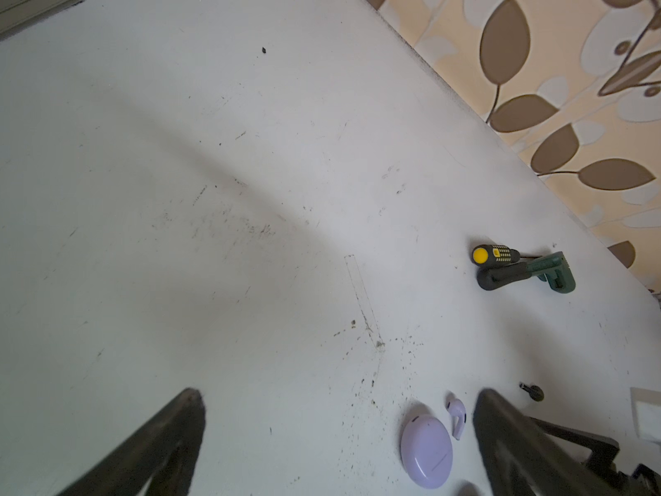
**Along the viewing direction, how far away is pixel column 280, row 112?
(A) 43 cm
(B) 28 cm**
B

**Along the viewing direction, how far away is pixel column 31, row 269?
(A) 34 cm
(B) 17 cm**
B

**Along the viewing direction, how far away is pixel column 303, row 364?
(A) 22 cm
(B) 15 cm**
A

**Along the viewing direction, how far away is pixel column 347, row 364?
(A) 24 cm
(B) 45 cm
(C) 12 cm
(D) 86 cm**
A

**Along the viewing direction, how far away is pixel column 36, row 134?
(A) 9 cm
(B) 19 cm**
B

**Along the viewing direction, how far away is pixel column 626, row 277?
(A) 114 cm
(B) 61 cm**
B

**depth from camera for pixel column 76, row 436
(A) 15 cm
(B) 33 cm
(C) 3 cm
(D) 7 cm**
A

**Between pixel column 76, row 436 and pixel column 280, row 112, what's the distance?
(A) 27 cm
(B) 8 cm
(C) 15 cm
(D) 49 cm**
A

